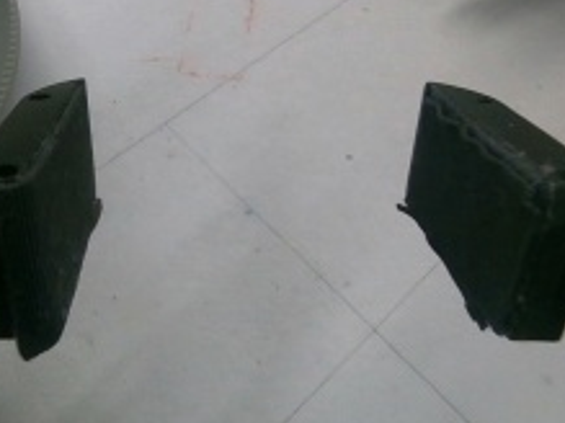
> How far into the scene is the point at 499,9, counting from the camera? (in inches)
Approx. 9.0in
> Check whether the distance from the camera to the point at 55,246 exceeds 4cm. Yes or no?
Yes
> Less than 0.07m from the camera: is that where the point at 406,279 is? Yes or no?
No
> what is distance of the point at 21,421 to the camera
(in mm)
Approx. 140mm
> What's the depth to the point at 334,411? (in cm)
Approx. 15.3cm
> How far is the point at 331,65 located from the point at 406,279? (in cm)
Approx. 8.3cm
